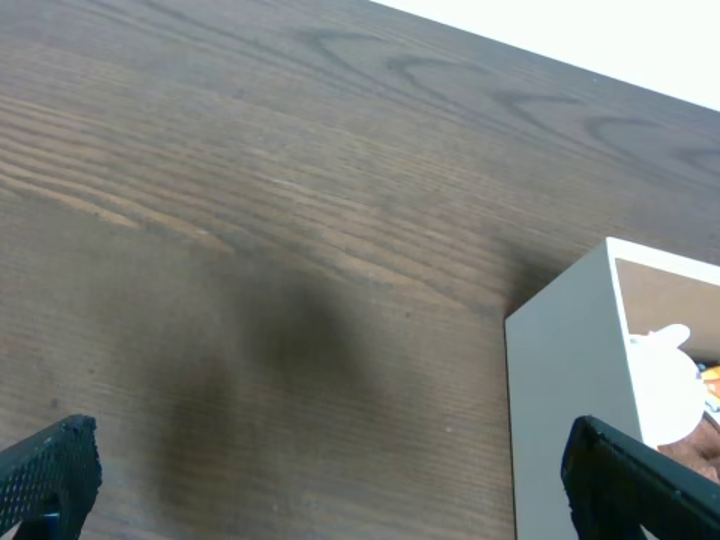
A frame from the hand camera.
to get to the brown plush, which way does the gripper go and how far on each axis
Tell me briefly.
I'd say 18.6 cm right, 11.0 cm down and 10.2 cm forward.
